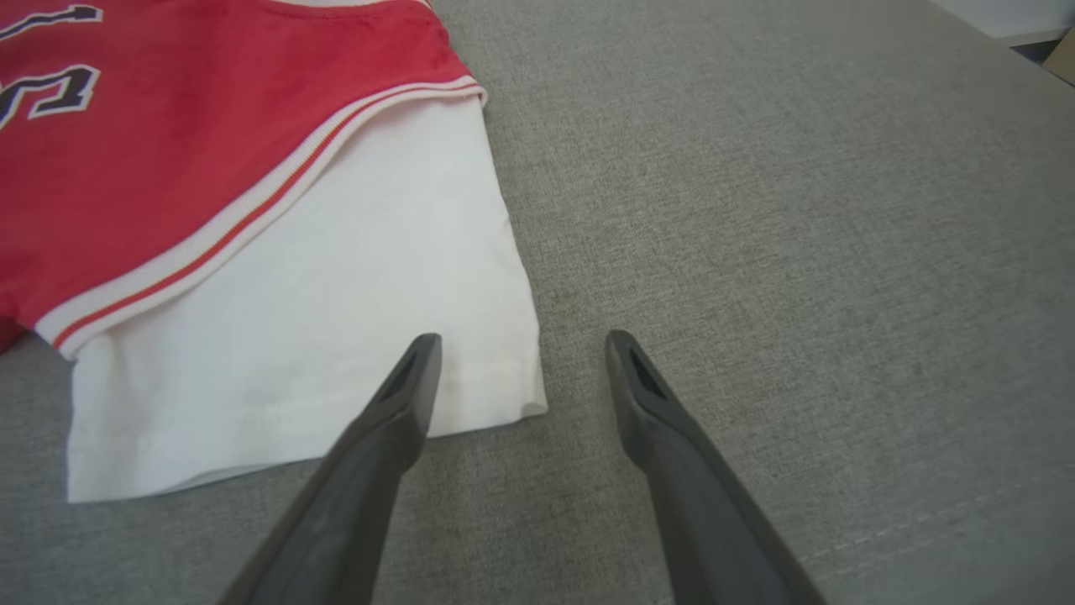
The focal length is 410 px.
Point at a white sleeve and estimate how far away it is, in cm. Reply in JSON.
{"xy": [319, 319], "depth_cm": 12.1}
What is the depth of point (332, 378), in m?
0.113
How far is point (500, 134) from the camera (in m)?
0.153
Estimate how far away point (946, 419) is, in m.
0.106
